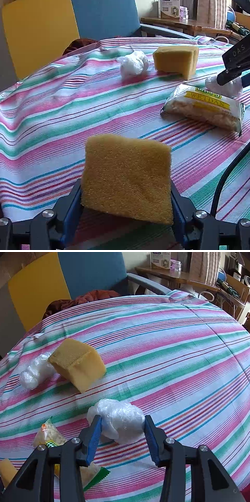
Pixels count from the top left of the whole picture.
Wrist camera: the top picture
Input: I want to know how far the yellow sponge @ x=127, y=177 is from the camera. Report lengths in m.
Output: About 0.095m.
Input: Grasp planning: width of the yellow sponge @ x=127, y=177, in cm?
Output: About 5.5cm.
